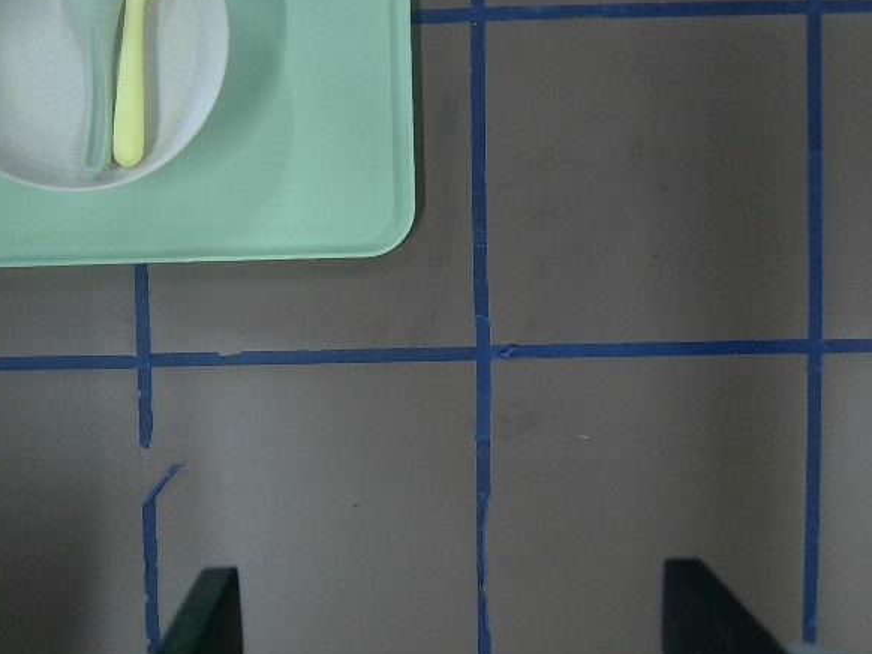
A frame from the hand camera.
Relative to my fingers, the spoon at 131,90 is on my left.
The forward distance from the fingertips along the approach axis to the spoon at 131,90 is 33 cm.
